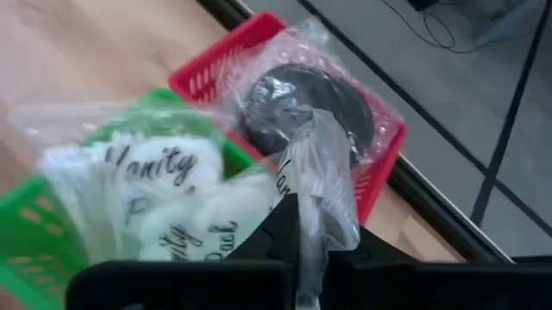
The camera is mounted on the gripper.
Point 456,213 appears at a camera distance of 27cm.
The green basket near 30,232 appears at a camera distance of 13cm.
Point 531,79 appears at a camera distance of 246cm.
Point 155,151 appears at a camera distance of 14cm.
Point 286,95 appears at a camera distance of 21cm.
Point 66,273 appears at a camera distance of 14cm.
